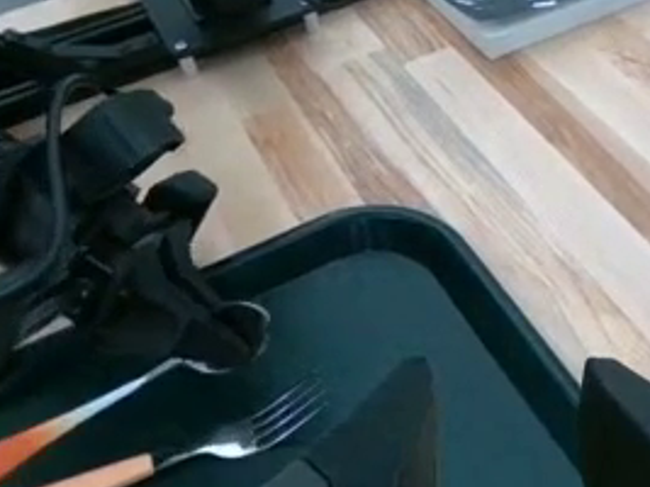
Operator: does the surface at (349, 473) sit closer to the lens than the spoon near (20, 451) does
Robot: yes
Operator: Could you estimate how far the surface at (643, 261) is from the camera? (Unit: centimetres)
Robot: roughly 45 centimetres
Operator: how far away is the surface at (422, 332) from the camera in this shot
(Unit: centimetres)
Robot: roughly 44 centimetres
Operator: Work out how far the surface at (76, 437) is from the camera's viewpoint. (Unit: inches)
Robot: roughly 17 inches
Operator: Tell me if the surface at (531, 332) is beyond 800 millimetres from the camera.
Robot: no
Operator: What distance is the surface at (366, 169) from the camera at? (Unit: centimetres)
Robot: roughly 55 centimetres
